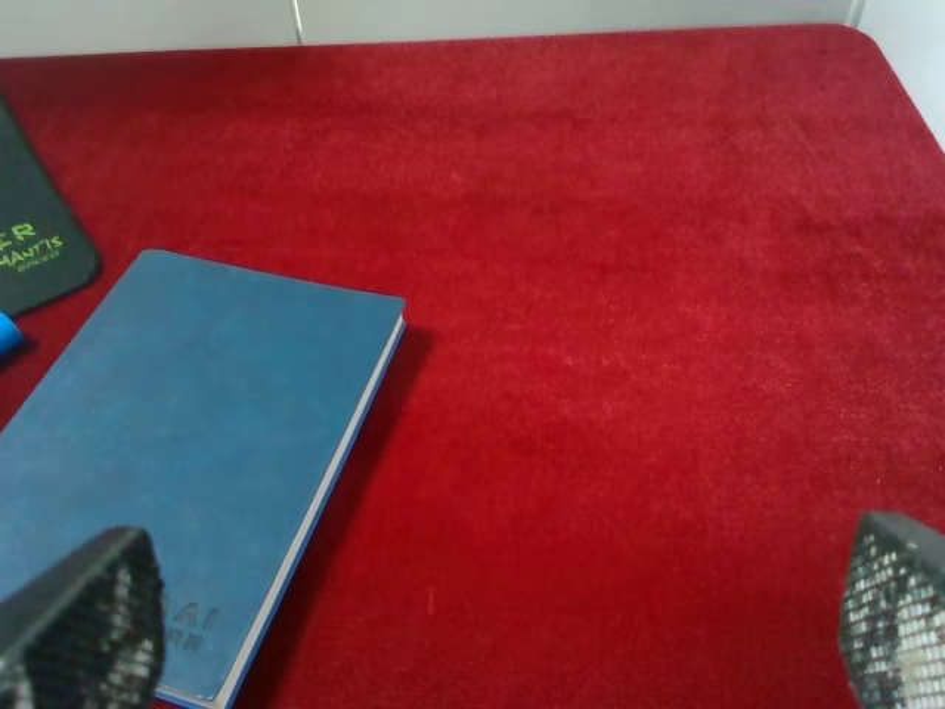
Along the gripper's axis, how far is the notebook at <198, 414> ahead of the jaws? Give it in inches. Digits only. 11.2
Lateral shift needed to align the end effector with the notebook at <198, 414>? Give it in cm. left by 12.4
